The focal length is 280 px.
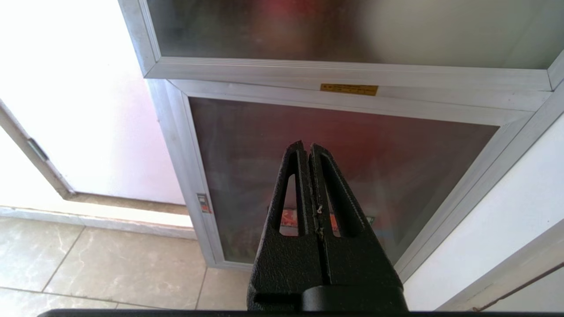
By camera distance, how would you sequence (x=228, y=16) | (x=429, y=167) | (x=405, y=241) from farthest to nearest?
(x=405, y=241)
(x=429, y=167)
(x=228, y=16)

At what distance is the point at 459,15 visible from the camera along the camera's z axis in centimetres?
36.1

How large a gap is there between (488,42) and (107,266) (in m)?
1.397

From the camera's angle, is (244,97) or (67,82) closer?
(244,97)

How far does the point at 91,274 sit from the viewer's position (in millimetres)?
1130

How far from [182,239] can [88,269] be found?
1.211 ft

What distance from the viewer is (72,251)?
1193 millimetres

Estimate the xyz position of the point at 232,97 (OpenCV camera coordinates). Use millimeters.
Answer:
(-87, -102, 486)

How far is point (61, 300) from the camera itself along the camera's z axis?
1.058 metres

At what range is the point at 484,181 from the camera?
57.6cm

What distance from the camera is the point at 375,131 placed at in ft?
1.676

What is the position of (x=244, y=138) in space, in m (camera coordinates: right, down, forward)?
(-0.077, -0.038, 0.560)

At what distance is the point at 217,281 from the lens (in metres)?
1.134

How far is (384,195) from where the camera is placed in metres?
0.643

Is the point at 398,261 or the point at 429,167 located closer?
the point at 429,167

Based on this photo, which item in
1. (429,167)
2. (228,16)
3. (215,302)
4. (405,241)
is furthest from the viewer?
(215,302)

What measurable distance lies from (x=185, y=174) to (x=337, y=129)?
366mm

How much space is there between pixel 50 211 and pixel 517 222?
1629 mm

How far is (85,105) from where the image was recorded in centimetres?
83.0

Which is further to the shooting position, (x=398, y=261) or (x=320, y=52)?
(x=398, y=261)

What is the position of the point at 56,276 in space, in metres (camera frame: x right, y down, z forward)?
(-0.900, 0.469, 1.121)

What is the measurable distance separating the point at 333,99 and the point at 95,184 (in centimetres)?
106.3

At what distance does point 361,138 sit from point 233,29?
284mm
